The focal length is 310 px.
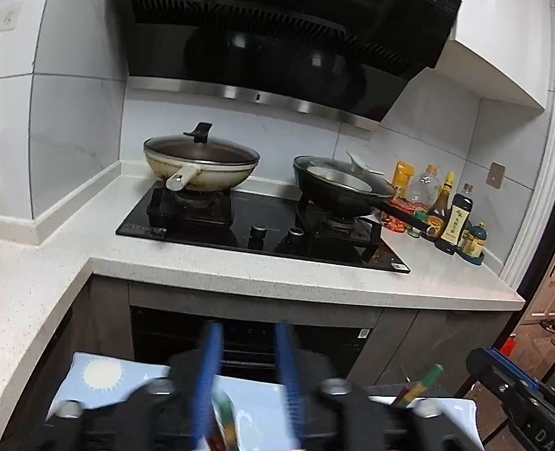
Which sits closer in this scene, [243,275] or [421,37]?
[243,275]

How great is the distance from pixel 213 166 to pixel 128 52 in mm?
511

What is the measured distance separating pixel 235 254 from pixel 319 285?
0.639ft

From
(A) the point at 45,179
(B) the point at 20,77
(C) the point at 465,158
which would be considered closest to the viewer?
(B) the point at 20,77

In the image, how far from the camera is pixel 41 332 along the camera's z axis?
0.326 m

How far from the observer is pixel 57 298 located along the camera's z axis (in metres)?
0.390

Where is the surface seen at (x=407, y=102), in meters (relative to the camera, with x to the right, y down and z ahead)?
(0.530, -0.496, 1.085)

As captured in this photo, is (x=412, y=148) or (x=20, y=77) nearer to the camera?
(x=20, y=77)

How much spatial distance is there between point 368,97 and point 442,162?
1.707 ft

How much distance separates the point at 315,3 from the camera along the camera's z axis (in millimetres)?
611

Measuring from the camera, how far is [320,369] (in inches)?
3.69

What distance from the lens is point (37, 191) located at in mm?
488

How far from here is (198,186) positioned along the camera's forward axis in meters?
0.730

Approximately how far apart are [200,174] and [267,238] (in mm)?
229

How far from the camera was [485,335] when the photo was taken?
844 mm

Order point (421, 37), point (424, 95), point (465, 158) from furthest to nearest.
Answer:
point (465, 158)
point (424, 95)
point (421, 37)

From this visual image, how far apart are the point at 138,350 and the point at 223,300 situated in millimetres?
280

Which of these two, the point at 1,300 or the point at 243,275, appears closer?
the point at 1,300

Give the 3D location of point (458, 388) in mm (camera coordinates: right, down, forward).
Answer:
(775, 646, 977)

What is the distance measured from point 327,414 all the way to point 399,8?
0.868 metres

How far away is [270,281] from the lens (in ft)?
1.972

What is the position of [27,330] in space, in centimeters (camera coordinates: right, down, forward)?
(-35.5, 14.5, 30.9)

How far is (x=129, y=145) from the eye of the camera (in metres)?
1.001
